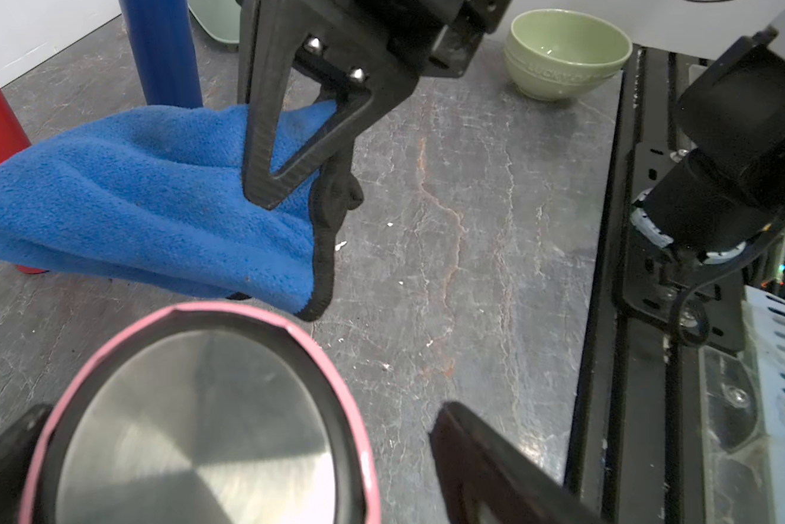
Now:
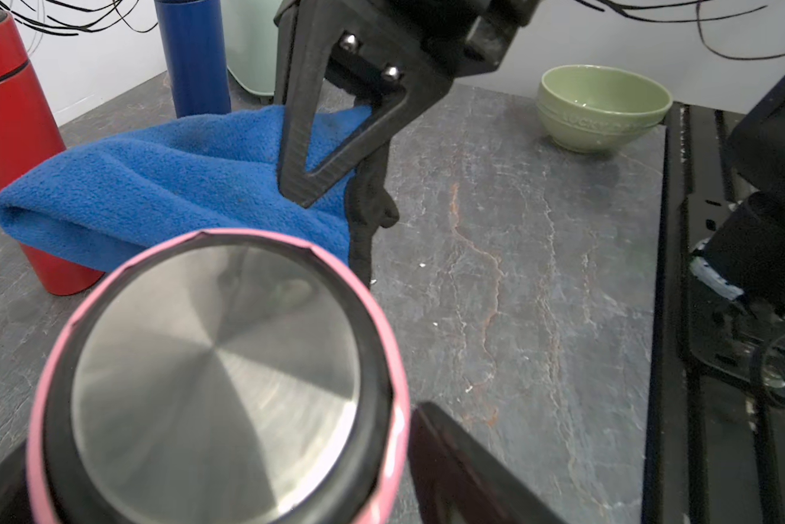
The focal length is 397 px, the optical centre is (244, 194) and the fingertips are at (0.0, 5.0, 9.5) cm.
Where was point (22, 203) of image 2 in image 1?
out of view
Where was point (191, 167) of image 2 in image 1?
[153, 176]
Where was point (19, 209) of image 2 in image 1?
out of view
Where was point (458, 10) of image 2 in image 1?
[424, 18]
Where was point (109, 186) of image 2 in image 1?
[67, 204]
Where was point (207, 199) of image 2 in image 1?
[171, 209]
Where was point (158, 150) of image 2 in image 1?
[117, 155]
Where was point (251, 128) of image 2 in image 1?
[213, 131]
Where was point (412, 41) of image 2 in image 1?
[378, 43]
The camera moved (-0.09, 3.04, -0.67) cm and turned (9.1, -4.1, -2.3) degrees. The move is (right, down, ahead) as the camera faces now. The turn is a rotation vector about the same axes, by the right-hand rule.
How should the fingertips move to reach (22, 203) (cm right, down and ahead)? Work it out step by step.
Same point in image 1: out of view, so can't triangulate
Depth ≈ 15.9 cm
Right of the camera = (x − centre x) × depth / focal length = (22 − 244) × 15.9 / 397 = -8.9 cm
Down from the camera = (y − centre y) × depth / focal length = (203 − 194) × 15.9 / 397 = 0.4 cm
Offset = (right, down, depth) − fingertips = (-8.9, 0.4, 15.9) − (0.0, 5.0, 9.5) = (-8.9, -4.6, 6.4) cm
Would closing now pinch that exact spot? no
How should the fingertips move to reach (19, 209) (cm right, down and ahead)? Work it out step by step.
Same point in image 1: out of view, so can't triangulate
Depth ≈ 16.4 cm
Right of the camera = (x − centre x) × depth / focal length = (19 − 244) × 16.4 / 397 = -9.3 cm
Down from the camera = (y − centre y) × depth / focal length = (209 − 194) × 16.4 / 397 = 0.6 cm
Offset = (right, down, depth) − fingertips = (-9.3, 0.6, 16.4) − (0.0, 5.0, 9.5) = (-9.3, -4.4, 6.9) cm
Would closing now pinch that exact spot? no
